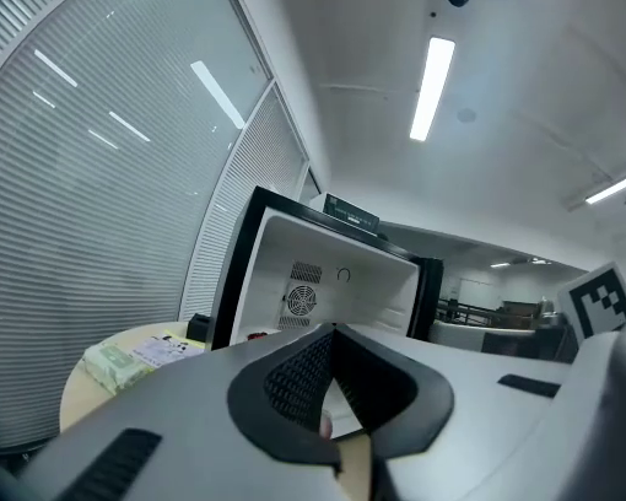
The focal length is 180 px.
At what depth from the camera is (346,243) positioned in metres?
0.315

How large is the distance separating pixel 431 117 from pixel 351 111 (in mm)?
1131

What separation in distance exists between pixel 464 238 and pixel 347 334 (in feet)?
11.240

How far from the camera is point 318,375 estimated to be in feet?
0.308

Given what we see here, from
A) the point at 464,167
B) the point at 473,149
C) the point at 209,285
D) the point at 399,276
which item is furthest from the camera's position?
the point at 464,167

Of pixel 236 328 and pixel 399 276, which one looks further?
pixel 399 276

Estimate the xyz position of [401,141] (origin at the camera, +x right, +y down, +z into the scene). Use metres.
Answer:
(1.318, -1.622, 2.301)

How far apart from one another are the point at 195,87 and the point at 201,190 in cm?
54.1

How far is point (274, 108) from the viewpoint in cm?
126.2

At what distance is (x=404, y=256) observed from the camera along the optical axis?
37.7cm

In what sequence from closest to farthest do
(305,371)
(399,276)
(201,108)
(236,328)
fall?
(305,371), (236,328), (399,276), (201,108)

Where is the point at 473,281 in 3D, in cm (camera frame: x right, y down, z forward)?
(393.7, 87.4, 365.6)

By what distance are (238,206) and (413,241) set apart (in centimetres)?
370.4

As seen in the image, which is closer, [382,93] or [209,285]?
[209,285]

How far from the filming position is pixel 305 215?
0.267 meters

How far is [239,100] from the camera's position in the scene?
0.926 meters

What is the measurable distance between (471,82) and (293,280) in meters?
2.437

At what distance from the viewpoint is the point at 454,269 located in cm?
380.6

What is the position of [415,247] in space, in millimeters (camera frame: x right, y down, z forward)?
(2290, -38, 3790)

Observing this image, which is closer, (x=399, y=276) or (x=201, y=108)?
(x=399, y=276)

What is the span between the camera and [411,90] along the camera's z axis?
1.489 meters

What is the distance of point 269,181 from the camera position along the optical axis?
1514mm

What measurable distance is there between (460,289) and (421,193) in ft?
9.506
